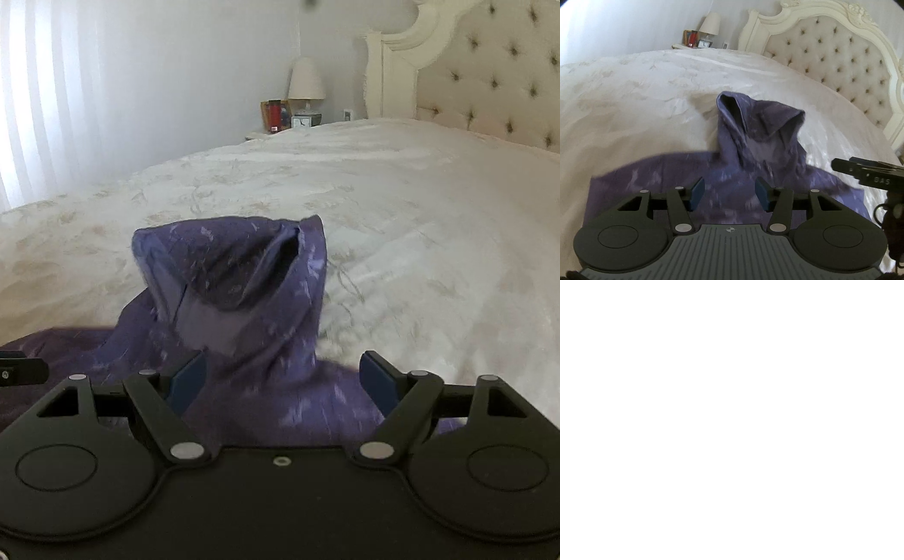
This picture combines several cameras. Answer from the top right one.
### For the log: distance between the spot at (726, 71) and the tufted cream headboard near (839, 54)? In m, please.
approximately 0.962 m

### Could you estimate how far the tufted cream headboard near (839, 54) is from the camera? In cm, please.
approximately 86.3 cm

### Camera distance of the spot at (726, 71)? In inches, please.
approximately 24.6 in

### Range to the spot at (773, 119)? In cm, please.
approximately 33.9 cm

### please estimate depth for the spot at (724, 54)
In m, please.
approximately 0.893 m

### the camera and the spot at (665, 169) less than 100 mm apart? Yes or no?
no

